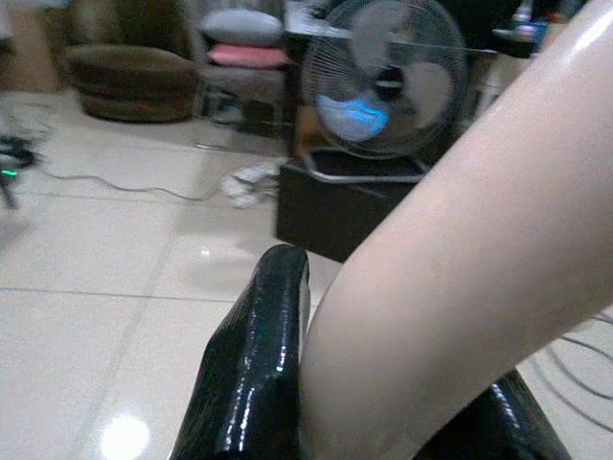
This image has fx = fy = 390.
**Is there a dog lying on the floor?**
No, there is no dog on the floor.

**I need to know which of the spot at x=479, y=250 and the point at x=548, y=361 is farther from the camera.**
point at x=548, y=361

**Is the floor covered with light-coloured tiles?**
Yes, the floor has light-coloured tiles.

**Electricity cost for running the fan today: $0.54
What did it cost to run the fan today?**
It cost $0.54 to run the fan today.

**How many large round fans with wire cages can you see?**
There is one large fan with a wire cage.

